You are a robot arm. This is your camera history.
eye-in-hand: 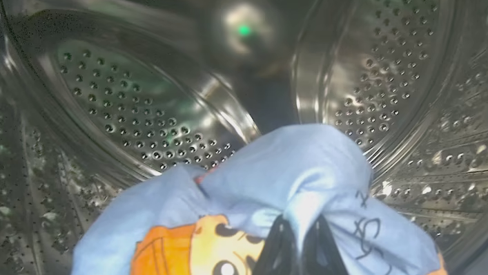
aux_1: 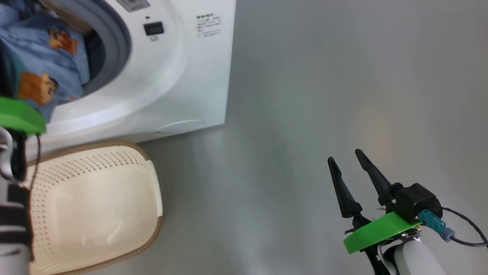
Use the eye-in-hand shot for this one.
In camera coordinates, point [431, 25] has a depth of 13 inches.
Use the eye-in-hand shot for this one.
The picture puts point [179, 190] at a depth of 5 inches.
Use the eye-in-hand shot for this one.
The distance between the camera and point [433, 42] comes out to 14 inches.
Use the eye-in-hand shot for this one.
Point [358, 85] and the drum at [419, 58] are 3 inches apart.
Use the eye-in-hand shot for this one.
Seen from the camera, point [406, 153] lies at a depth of 16 inches.
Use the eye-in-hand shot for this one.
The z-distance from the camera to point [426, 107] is 15 inches.
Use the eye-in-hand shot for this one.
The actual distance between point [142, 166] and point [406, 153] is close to 13 inches.
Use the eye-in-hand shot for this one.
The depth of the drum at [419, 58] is 14 inches.
